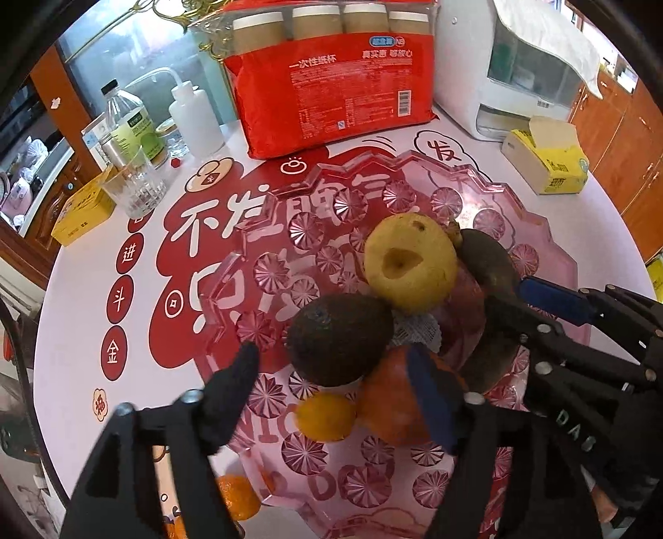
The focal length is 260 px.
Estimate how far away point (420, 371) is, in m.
0.09
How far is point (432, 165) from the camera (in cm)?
18.9
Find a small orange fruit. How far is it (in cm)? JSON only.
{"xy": [325, 416], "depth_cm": 12.7}
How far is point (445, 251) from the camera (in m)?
0.15
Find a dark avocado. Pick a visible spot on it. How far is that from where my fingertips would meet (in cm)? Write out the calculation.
Where the fingertips would meet: at (329, 347), depth ≈ 13.1 cm
Dark avocado: at (340, 338), depth ≈ 13.6 cm
Forward = object depth - fingertip depth = 13.6 - 13.1 = 0.5 cm
Right of the fingertips ≈ 0.6 cm
Down from the fingertips ≈ -0.4 cm
Total distance = sqrt(forward^2 + right^2 + down^2) = sqrt(0.5^2 + 0.6^2 + (-0.4)^2) = 0.9 cm
